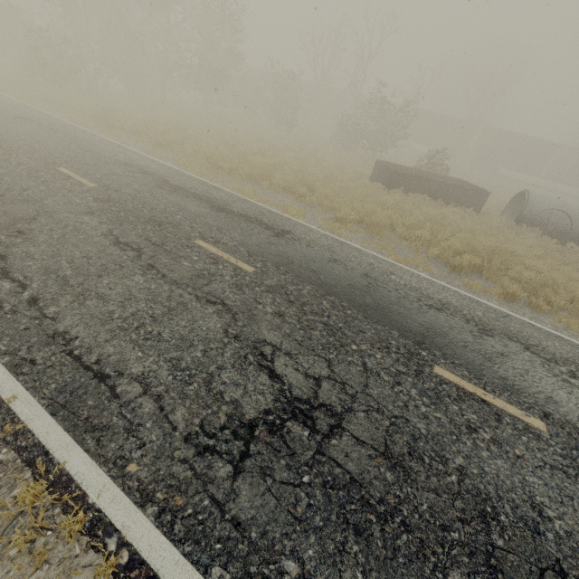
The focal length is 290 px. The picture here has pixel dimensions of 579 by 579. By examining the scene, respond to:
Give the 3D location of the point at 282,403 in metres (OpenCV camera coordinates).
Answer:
(-0.08, 1.33, 3.37)

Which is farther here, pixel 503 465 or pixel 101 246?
pixel 101 246

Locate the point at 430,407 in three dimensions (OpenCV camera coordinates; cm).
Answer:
(183, 153, 376)

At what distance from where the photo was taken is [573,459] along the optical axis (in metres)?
3.58

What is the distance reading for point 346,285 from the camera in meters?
5.91

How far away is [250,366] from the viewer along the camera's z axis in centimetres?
370

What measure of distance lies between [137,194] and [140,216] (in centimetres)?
138

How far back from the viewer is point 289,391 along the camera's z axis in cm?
353

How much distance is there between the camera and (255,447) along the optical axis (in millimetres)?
2922

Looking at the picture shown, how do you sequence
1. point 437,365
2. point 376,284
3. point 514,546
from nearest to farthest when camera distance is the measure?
1. point 514,546
2. point 437,365
3. point 376,284

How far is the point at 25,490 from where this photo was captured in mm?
2285

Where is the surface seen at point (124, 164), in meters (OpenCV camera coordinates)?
(-5.28, -4.01, 9.26)

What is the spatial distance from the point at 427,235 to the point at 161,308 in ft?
27.7

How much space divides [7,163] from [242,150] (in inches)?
446

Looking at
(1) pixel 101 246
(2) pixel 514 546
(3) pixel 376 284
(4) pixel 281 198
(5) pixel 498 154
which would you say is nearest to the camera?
(2) pixel 514 546

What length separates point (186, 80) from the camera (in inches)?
949

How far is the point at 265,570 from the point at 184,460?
109 centimetres

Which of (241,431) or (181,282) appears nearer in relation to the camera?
(241,431)

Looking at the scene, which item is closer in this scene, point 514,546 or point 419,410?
point 514,546

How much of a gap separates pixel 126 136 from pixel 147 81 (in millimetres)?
13044

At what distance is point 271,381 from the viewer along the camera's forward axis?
3.59m

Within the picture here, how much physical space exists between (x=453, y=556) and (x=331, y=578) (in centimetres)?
113

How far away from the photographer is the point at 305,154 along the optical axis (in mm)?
19047
